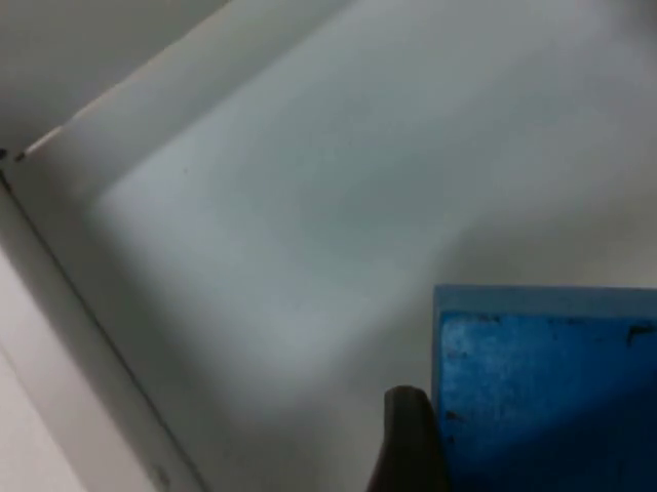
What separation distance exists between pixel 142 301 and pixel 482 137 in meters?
0.120

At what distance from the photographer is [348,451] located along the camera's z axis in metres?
0.185

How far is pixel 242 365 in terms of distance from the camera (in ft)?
0.625

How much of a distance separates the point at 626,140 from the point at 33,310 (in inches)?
6.71

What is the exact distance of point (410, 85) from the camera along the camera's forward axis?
0.206m

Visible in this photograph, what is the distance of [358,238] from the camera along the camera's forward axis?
19.7 cm

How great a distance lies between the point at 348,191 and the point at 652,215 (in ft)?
0.297

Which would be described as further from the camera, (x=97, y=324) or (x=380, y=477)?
(x=97, y=324)

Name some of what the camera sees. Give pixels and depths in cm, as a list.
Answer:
- drawer floor (307, 204): 20.1 cm
- blue block (544, 390): 9.6 cm

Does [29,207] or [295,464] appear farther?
[29,207]

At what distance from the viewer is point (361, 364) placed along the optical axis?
0.614 feet

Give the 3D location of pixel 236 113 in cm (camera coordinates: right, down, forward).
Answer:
(-3.1, -5.1, 21.2)

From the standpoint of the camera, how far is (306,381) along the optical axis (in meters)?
0.188

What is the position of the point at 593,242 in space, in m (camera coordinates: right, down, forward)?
(0.080, -0.006, 0.190)

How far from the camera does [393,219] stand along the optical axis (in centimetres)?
19.7

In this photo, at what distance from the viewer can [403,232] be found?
0.642 ft

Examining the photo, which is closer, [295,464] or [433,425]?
[433,425]

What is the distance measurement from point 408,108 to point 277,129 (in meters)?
0.043
